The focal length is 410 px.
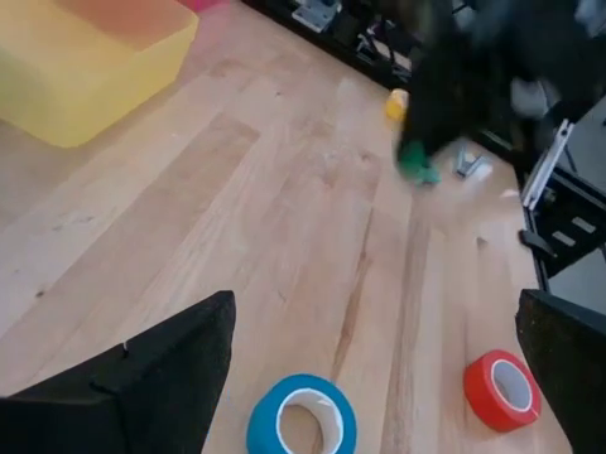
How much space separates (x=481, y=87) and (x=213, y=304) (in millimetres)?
257

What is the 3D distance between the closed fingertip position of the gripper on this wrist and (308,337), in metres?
0.204

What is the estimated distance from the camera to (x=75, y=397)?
59 mm

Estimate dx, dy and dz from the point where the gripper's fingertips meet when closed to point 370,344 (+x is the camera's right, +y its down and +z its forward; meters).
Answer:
(0.035, 0.073, 0.211)

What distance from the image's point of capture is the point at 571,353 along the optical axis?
7.9cm

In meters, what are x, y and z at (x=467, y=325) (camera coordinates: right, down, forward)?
(0.157, 0.095, 0.377)

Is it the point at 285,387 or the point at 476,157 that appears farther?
the point at 476,157

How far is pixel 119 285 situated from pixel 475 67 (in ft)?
0.906

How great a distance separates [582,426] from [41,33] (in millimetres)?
493

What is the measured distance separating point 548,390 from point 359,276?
27.6 centimetres

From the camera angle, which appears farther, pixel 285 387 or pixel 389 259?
pixel 389 259

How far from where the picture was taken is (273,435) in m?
0.225

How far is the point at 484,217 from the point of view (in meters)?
0.519

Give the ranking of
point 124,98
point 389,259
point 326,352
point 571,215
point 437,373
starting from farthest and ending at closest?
point 571,215 → point 389,259 → point 124,98 → point 437,373 → point 326,352

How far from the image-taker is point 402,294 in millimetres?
370

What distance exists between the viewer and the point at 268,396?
0.243 m

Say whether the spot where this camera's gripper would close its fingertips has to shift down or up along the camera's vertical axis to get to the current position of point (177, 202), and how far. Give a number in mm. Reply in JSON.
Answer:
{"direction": "up", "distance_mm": 40}

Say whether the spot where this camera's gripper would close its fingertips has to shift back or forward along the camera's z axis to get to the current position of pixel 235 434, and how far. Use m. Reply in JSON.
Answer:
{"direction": "forward", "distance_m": 0.133}

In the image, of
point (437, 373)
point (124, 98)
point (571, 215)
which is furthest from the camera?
point (571, 215)

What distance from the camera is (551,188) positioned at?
680mm

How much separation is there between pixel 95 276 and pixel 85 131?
0.126 meters

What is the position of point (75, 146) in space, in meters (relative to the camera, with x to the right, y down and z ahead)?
(-0.177, -0.062, 0.332)

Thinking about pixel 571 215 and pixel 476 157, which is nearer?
pixel 476 157

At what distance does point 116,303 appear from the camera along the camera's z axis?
10.43 inches

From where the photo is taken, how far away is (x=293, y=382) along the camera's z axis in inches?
9.87

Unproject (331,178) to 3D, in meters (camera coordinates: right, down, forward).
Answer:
(0.031, -0.052, 0.439)

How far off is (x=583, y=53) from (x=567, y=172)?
57.0cm
